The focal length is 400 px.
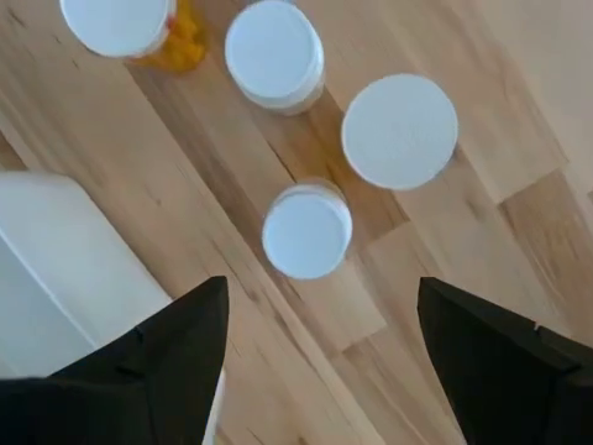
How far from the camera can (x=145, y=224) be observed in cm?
24.7

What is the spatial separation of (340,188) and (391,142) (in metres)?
0.071

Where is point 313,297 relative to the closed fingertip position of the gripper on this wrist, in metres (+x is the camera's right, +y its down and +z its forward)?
(0.001, 0.028, 0.139)

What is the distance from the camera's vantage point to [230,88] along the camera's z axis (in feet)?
0.746

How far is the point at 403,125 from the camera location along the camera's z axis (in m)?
0.164

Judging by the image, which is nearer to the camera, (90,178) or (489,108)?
(489,108)

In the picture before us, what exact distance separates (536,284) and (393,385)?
10.6 cm

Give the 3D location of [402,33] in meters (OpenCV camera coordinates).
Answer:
(0.057, -0.102, 0.216)

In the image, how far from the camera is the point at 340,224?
0.169 meters

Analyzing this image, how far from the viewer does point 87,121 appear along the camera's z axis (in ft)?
0.777

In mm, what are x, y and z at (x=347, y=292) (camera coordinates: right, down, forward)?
(31, 43, 246)

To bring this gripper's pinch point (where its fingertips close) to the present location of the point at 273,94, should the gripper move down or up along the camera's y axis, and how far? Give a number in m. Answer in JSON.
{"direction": "up", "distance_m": 0.070}

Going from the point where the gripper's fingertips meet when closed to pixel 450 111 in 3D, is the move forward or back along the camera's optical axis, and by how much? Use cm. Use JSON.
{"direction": "forward", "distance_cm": 5.1}

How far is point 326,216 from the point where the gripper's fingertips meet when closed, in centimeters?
6.3

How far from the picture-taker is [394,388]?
0.842ft

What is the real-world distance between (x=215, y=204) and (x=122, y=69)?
0.094 meters

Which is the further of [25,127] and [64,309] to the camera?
[25,127]

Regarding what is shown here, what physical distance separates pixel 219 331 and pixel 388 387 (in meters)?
0.198

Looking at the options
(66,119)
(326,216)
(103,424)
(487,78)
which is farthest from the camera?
(66,119)

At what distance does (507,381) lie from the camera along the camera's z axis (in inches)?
2.74

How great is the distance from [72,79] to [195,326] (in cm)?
21.8

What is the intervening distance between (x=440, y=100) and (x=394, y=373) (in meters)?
0.173

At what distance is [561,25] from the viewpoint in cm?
20.9

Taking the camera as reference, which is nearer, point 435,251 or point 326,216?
point 326,216

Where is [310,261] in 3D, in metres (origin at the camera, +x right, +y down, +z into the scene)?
(0.006, 0.017, 0.172)

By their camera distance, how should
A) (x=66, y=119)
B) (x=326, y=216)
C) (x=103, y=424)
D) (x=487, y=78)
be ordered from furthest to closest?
(x=66, y=119) → (x=487, y=78) → (x=326, y=216) → (x=103, y=424)

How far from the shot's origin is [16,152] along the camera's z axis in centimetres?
24.3
